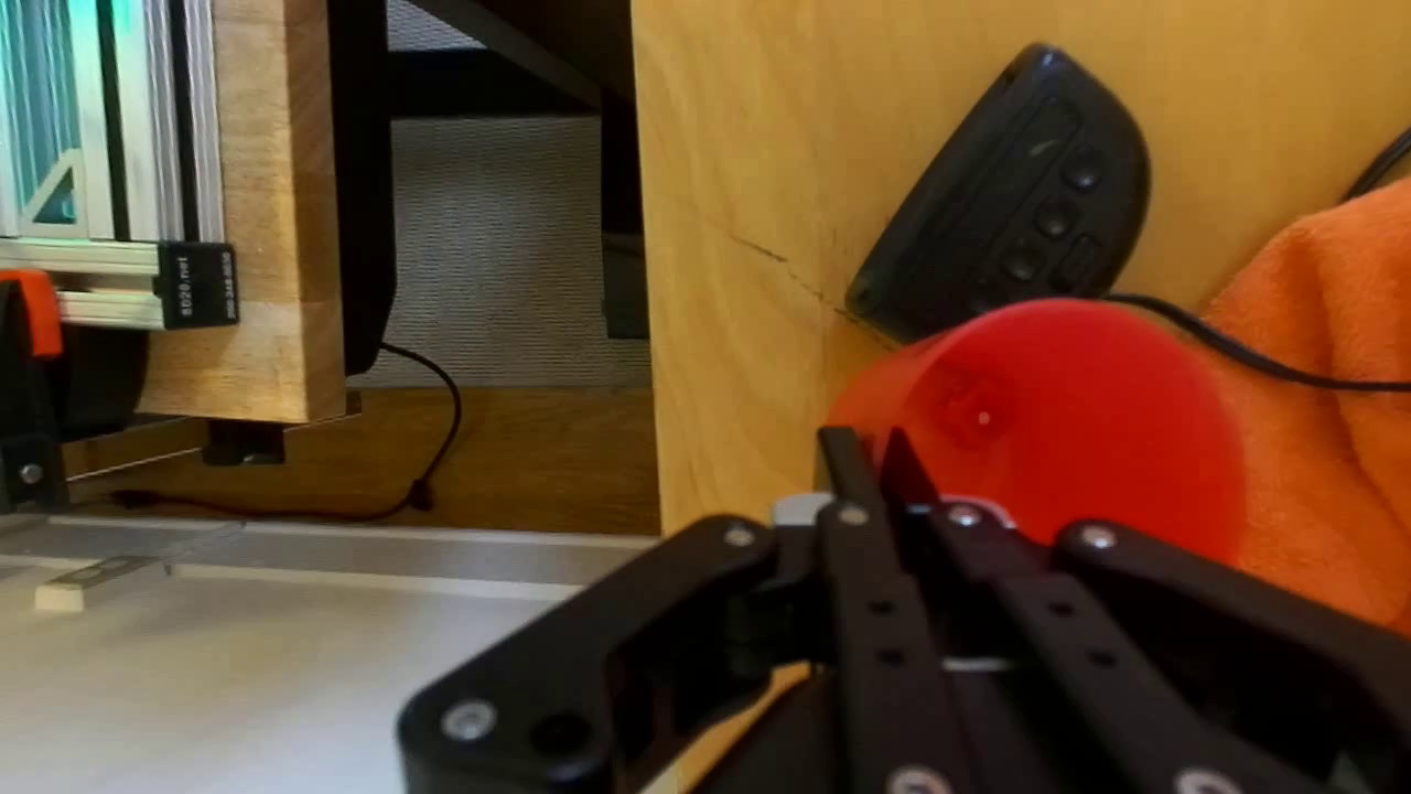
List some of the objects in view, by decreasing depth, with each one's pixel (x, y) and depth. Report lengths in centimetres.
black cable: [419, 495], 131.3 cm
orange and black clamp: [31, 465], 35.6 cm
black cable: [1215, 340], 25.8 cm
orange towel: [1328, 476], 24.4 cm
black remote control: [1042, 190], 23.9 cm

